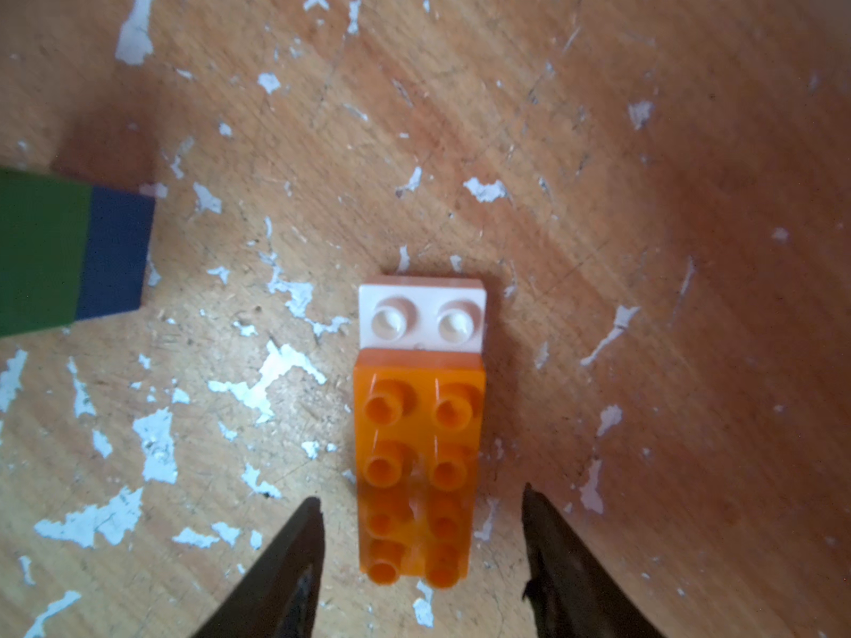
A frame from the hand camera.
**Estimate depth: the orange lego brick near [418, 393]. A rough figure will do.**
9 centimetres

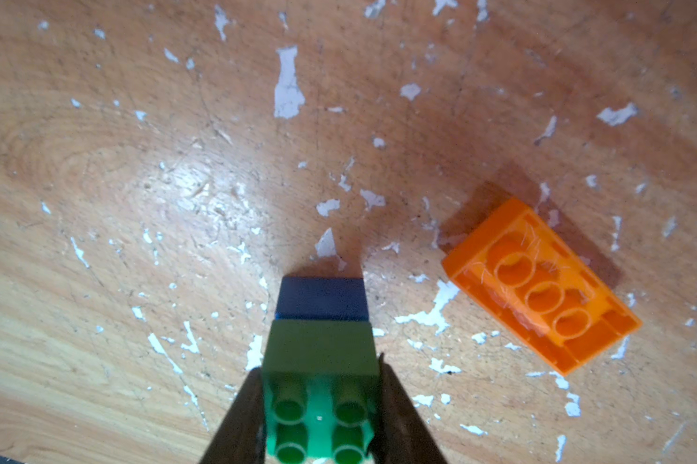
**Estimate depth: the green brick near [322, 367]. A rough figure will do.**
8 centimetres

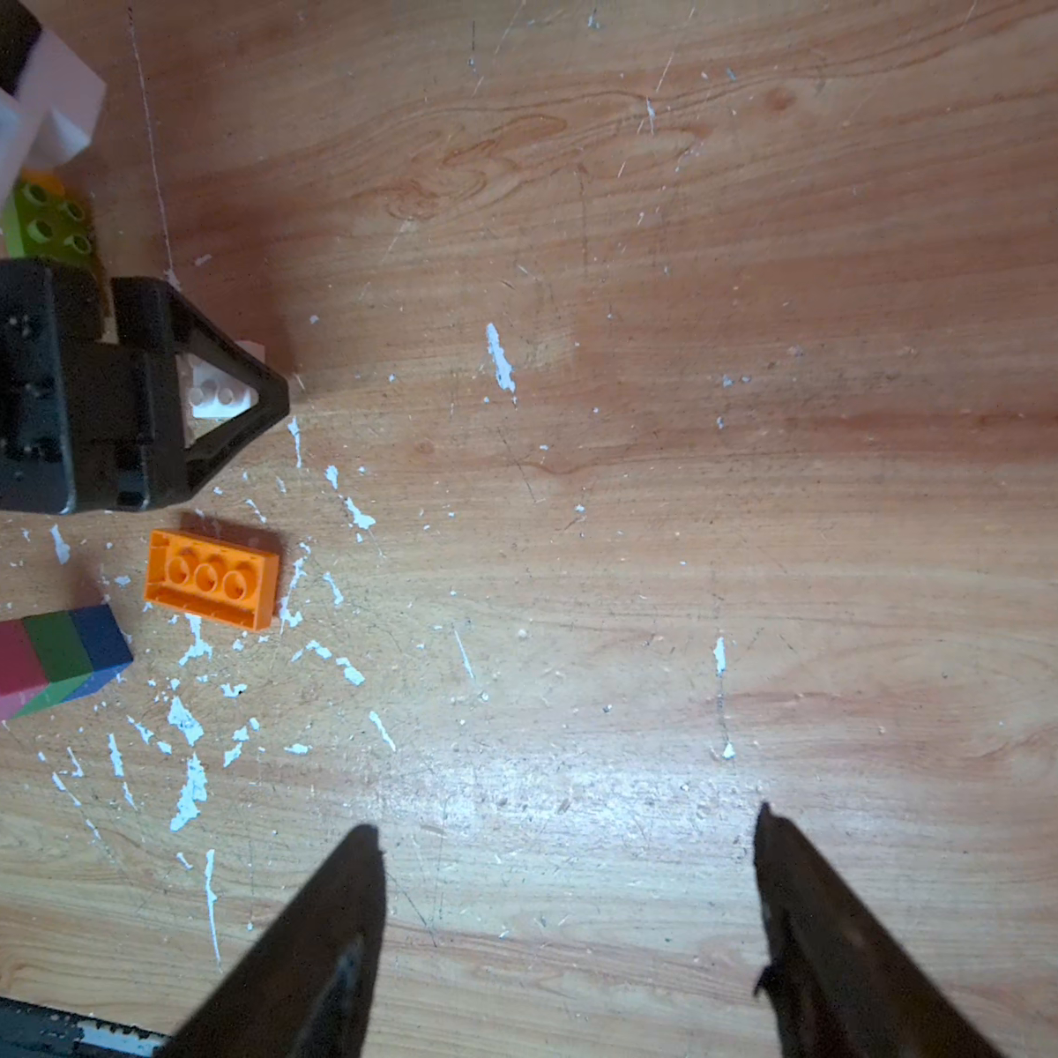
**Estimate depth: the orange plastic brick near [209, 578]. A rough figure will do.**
27 centimetres

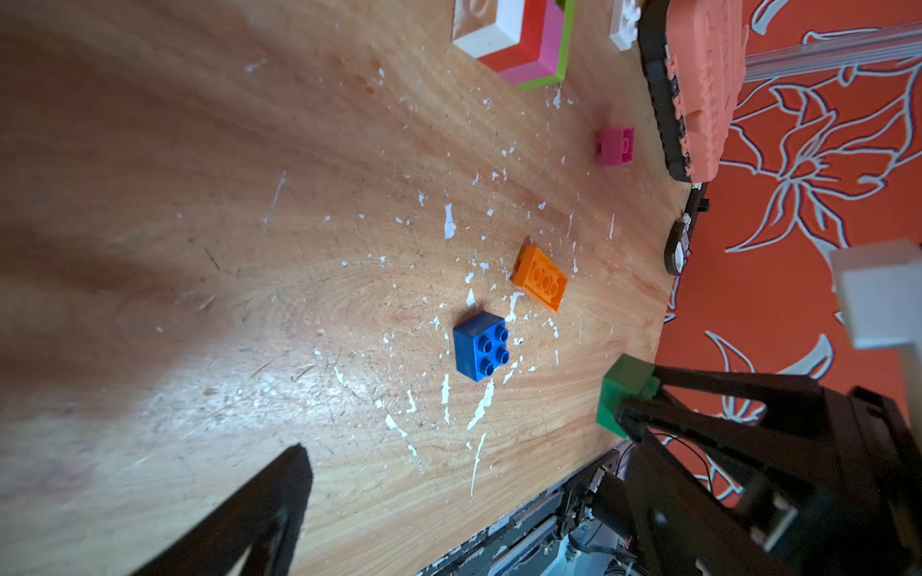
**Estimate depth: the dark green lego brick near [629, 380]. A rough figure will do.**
19 centimetres

